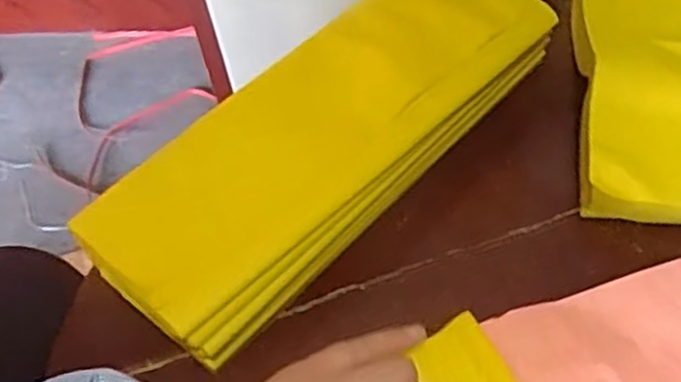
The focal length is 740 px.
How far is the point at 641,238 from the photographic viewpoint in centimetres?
48.9

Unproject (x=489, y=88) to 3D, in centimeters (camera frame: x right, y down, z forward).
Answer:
(11.0, -7.5, 53.4)

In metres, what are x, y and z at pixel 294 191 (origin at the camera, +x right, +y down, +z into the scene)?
(-0.028, 0.001, 0.463)

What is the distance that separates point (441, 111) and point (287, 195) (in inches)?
4.85

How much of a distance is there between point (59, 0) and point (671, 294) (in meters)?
1.30

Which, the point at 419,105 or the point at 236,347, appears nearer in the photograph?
the point at 236,347

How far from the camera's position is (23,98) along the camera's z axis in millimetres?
1362

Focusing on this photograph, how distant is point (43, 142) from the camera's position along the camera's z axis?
1.31 meters

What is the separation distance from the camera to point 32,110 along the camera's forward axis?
1355 mm

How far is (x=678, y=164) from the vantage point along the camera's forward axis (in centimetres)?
48.4

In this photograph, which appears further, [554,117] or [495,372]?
[554,117]

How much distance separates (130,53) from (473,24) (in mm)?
1081

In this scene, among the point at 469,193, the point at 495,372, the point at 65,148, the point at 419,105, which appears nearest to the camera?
the point at 495,372

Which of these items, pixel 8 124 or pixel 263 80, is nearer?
pixel 263 80

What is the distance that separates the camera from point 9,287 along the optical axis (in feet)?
1.76

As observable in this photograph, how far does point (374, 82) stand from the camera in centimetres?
49.0

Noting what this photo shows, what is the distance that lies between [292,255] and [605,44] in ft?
0.94

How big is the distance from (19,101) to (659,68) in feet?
3.81

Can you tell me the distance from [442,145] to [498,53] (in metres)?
0.08

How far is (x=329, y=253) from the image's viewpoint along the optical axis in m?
0.47

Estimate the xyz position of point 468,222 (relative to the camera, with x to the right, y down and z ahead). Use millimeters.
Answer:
(98, 24, 559)

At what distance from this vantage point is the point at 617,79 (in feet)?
1.70

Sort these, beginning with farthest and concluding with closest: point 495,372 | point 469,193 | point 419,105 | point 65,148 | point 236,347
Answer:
point 65,148
point 469,193
point 419,105
point 236,347
point 495,372
